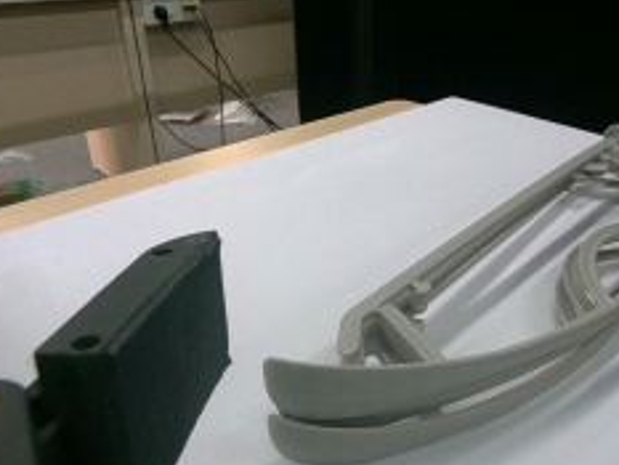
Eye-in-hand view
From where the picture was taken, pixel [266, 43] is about 190.2 centimetres away.
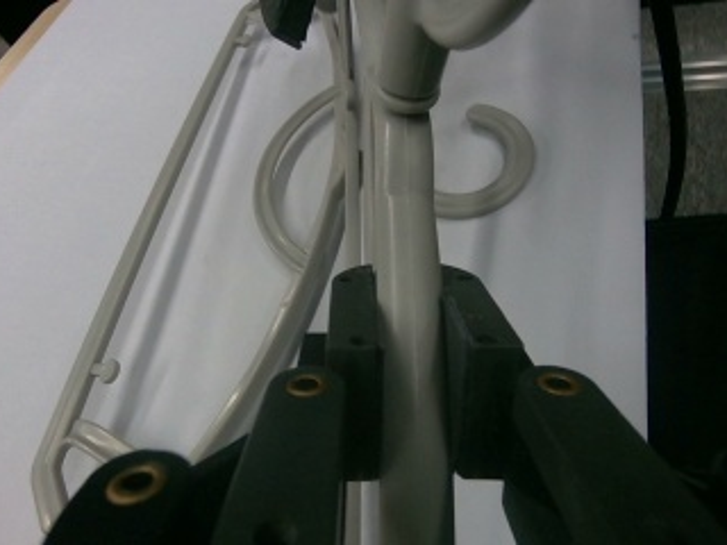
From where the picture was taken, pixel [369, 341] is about 8.0 centimetres away.
